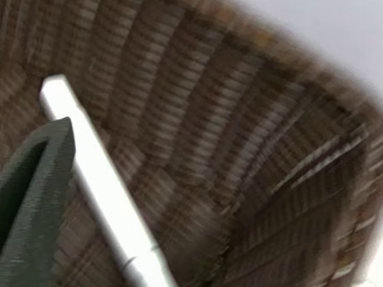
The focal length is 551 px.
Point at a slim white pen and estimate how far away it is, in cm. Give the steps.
Pixel: (112, 206)
Edges: (95, 217), (131, 198)
Apparent size = sqrt((131 - 95)^2 + (217 - 198)^2) = 41 px
Actual size: about 2.0 cm
Depth = focal length * actual size / apparent size = 551 * 2.0 / 41 = 26.9 cm
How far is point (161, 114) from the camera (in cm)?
29.2
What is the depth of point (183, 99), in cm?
28.2
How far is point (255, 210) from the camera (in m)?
0.285
